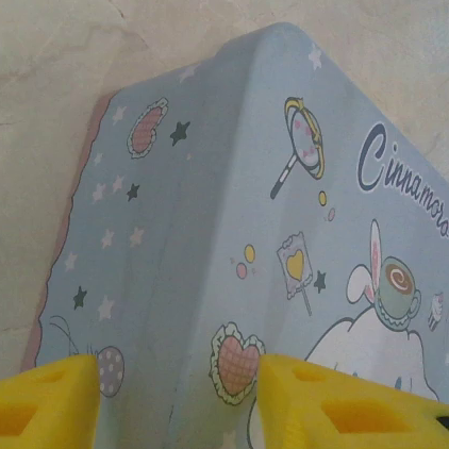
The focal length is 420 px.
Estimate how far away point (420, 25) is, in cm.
33.8
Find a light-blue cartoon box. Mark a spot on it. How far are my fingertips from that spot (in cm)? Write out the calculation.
Where the fingertips would meet: at (178, 376), depth ≈ 9.3 cm
Light-blue cartoon box: at (252, 214), depth ≈ 8.9 cm
Ahead = object depth - fingertip depth = 8.9 - 9.3 = -0.4 cm
Right of the fingertips ≈ 1.6 cm
Down from the fingertips ≈ -3.6 cm
Straight-line distance = √(ahead² + right² + down²) = √((-0.4)² + 1.6² + (-3.6)²) = 4.0 cm
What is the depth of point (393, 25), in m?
0.303
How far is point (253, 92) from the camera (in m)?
0.088
